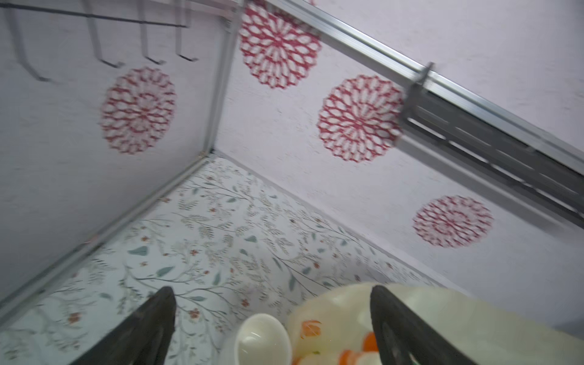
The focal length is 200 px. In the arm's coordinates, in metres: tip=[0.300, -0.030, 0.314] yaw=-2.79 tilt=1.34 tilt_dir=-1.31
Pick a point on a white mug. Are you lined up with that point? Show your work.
White mug: at (256, 344)
Going straight down, the gripper lands: below the picture
Error right in the picture ≈ 0.085 m
Error up in the picture ≈ 0.052 m
Picture right, in the arm's axes = (cos(yaw), sin(yaw)) = (cos(-2.79), sin(-2.79)) = (-0.939, -0.344)
Picture up, in the arm's axes = (-sin(yaw), cos(yaw)) = (0.344, -0.939)
Move = error right · picture right + error up · picture up = 0.085 · (-0.939, -0.344) + 0.052 · (0.344, -0.939) = (-0.062, -0.078) m
New position = tip + move = (0.300, -0.030) + (-0.062, -0.078) = (0.238, -0.108) m
Distance to move = √((-0.062)² + (-0.078)²) = 0.100 m
Lined up (within 0.02 m)? 0.100 ≥ 0.02, so no
